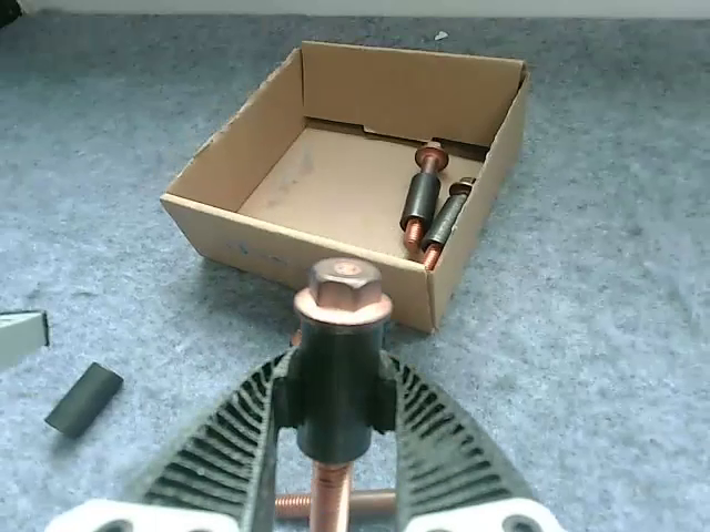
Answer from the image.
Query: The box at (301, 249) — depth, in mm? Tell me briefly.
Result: The depth of the box at (301, 249) is 236 mm.
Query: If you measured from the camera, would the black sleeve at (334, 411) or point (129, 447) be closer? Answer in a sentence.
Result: Between the black sleeve at (334, 411) and point (129, 447), the lens is nearest to the black sleeve at (334, 411).
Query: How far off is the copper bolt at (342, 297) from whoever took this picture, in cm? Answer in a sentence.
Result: Along the camera's viewing axis, the copper bolt at (342, 297) is 10.9 cm out.
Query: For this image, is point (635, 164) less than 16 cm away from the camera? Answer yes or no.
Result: No.
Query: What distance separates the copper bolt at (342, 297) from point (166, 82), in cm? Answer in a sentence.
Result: Point (166, 82) lies at a distance from the copper bolt at (342, 297) of about 41.6 cm.
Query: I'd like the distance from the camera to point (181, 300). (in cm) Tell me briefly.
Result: In camera coordinates, point (181, 300) has a depth of 28.5 cm.
